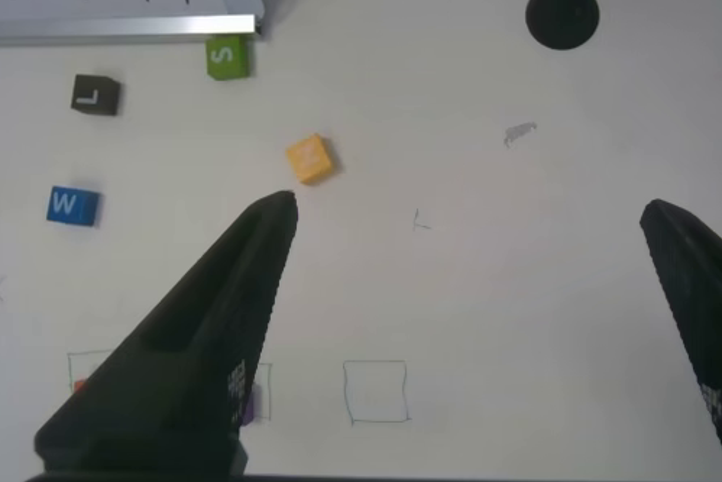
Question: Length of the straight line joining the square at 375,377 and the block at 96,90?
1: 32.9 cm 2: 76.6 cm 3: 50.2 cm
Answer: 1

Question: Let's figure out how wide the square at 375,377 is.
1: 10.2 cm 2: 4.7 cm
Answer: 2

Question: From this vantage point, how far off is the block at 96,90?
1: 18.8 cm 2: 38.5 cm
Answer: 2

